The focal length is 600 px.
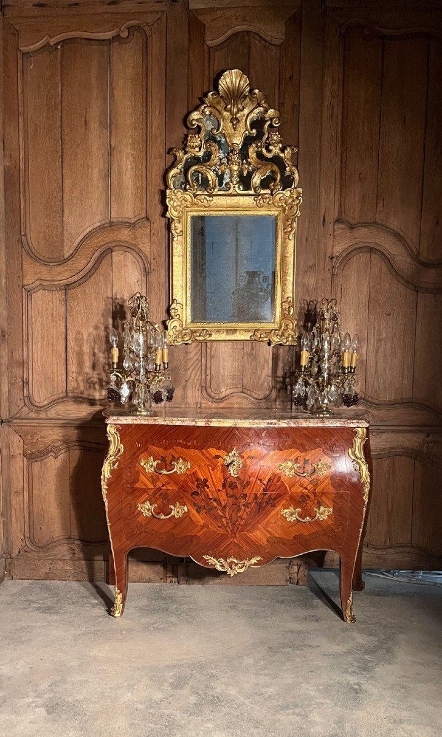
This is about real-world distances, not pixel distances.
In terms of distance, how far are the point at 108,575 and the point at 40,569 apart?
397mm

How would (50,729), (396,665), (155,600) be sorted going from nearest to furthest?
(50,729) < (396,665) < (155,600)

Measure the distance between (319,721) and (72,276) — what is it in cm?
242

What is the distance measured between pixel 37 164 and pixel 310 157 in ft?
4.87

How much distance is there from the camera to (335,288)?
3264 mm

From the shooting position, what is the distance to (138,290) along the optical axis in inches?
129

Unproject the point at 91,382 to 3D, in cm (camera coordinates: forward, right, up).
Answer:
(333, -72, -8)

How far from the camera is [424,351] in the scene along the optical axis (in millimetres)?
3299

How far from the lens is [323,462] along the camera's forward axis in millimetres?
2762

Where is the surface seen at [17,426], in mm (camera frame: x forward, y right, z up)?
(3348, -1142, -326)

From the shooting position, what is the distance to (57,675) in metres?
2.36

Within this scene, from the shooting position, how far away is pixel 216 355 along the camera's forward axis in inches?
129

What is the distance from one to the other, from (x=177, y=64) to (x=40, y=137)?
2.73 ft

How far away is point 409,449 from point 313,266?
1145 mm

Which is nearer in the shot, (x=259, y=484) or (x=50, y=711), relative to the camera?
(x=50, y=711)

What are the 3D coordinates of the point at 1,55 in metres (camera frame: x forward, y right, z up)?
(3.21, -1.18, 1.68)

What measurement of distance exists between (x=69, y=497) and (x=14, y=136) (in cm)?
202

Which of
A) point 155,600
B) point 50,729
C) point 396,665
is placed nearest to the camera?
point 50,729

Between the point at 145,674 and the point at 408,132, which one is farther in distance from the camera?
the point at 408,132

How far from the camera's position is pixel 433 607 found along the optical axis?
301 centimetres

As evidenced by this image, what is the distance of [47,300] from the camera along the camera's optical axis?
3.31 m

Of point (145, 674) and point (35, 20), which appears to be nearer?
point (145, 674)

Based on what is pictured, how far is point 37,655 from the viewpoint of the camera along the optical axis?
252cm
